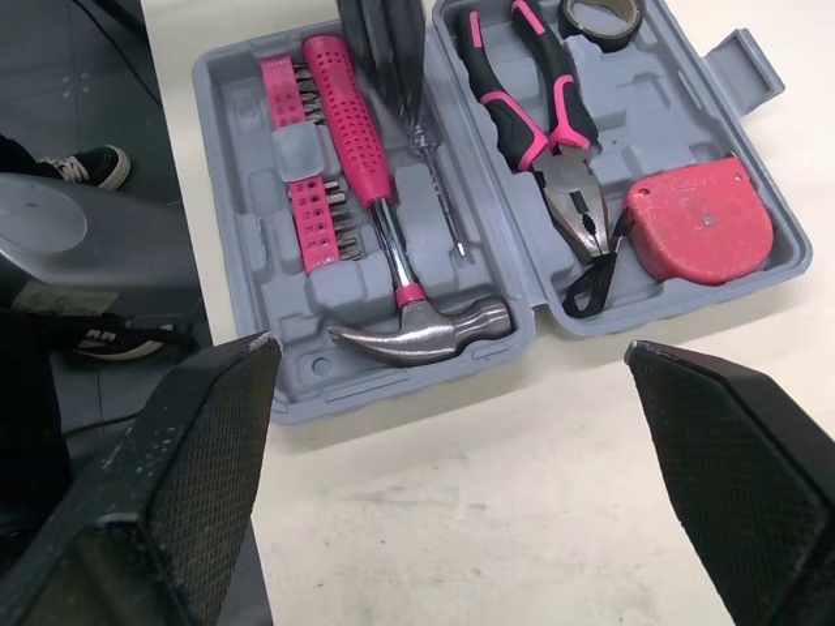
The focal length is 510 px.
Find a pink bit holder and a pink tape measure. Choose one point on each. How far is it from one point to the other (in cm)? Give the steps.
Pink bit holder: pixel (313, 224), depth: about 23.0 cm
Pink tape measure: pixel (697, 222), depth: about 22.2 cm
Offset in the image plane: about 17.0 cm
Depth offset = 23.0 - 22.2 = 0.8 cm
Distance = sqrt(offset in the image plane^2 + depth offset^2) = sqrt(17.0^2 + 0.8^2) = 17.0 cm
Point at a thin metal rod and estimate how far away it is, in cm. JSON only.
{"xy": [442, 194], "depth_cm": 23.4}
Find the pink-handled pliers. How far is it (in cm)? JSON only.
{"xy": [531, 115], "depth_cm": 25.4}
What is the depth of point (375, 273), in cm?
22.1
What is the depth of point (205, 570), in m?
0.067
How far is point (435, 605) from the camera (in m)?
0.195
